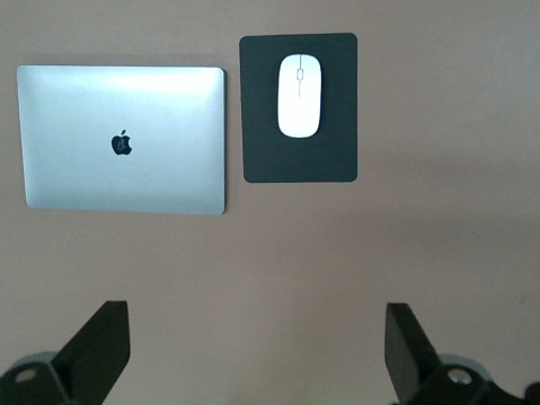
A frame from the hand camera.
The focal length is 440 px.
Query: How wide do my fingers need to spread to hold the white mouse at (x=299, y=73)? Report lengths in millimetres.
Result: Close to 57 millimetres.
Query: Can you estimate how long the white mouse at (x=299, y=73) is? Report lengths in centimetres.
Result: I make the white mouse at (x=299, y=73) about 11.3 centimetres.
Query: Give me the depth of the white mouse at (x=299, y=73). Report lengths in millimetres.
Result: The depth is 598 millimetres.
